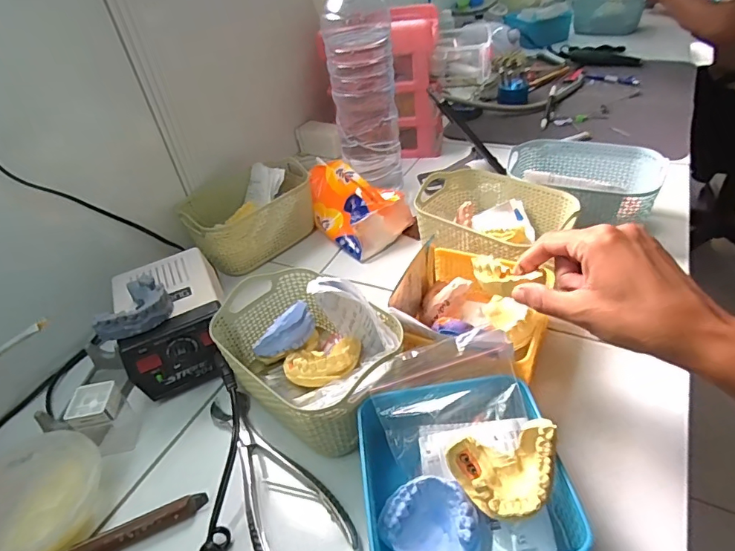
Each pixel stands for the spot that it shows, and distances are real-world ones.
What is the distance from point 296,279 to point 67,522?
279mm

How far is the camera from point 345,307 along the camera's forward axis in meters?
0.44

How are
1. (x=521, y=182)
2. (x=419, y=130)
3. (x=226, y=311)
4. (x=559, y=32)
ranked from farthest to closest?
(x=559, y=32)
(x=419, y=130)
(x=521, y=182)
(x=226, y=311)

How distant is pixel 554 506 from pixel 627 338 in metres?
0.12

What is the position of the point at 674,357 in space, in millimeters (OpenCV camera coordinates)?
(185, 50, 283)

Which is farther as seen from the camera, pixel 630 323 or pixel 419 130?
pixel 419 130

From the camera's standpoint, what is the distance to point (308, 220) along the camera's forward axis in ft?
2.13

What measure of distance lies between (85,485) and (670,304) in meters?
0.46

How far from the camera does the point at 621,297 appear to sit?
11.70 inches

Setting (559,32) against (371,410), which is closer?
(371,410)

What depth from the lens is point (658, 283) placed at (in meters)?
0.29

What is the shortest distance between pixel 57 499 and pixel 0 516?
39 millimetres

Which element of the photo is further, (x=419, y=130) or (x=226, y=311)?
(x=419, y=130)

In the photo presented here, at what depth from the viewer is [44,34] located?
2.529ft

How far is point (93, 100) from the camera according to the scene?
0.85 meters

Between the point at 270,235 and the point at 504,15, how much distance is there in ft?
3.31

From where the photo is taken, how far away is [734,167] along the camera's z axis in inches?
55.10

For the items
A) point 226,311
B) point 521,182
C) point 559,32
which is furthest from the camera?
point 559,32

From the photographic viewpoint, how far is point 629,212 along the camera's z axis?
1.675 ft

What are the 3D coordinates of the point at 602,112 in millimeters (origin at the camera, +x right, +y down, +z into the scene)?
(420, -292, 835)

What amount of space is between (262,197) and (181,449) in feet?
1.07

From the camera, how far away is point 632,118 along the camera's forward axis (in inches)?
32.16

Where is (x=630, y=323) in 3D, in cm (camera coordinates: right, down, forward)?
(16.4, 3.0, 29.1)
